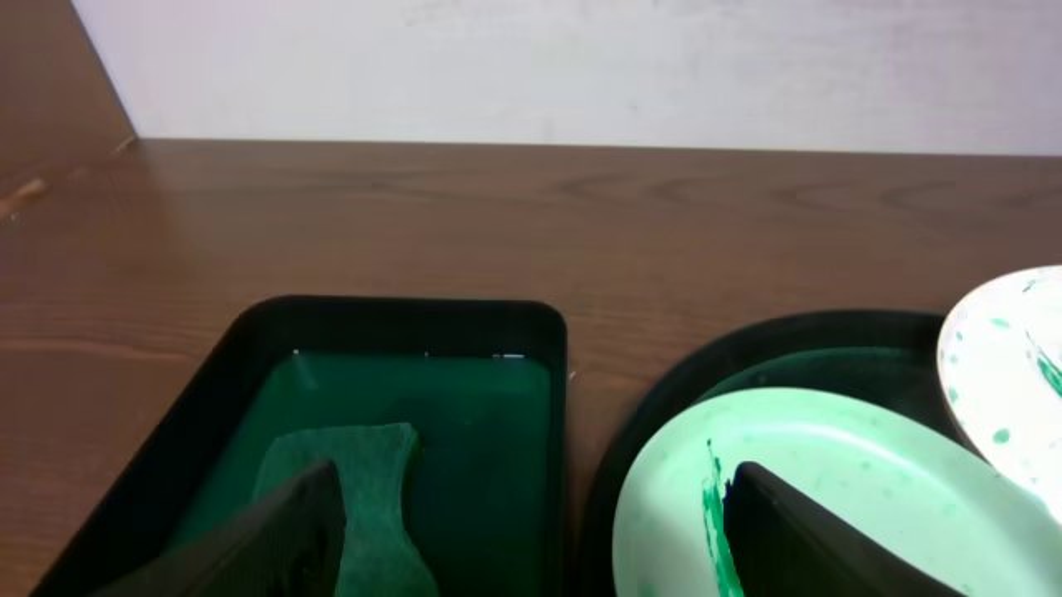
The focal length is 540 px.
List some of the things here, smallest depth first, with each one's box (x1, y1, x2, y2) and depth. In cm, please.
- green sponge cloth: [254, 423, 438, 597]; 21.1 cm
- light green plate: [612, 388, 1062, 597]; 24.3 cm
- white speckled plate: [938, 267, 1062, 521]; 28.4 cm
- black rectangular tray: [33, 297, 566, 597]; 31.5 cm
- black round tray: [572, 310, 962, 595]; 31.9 cm

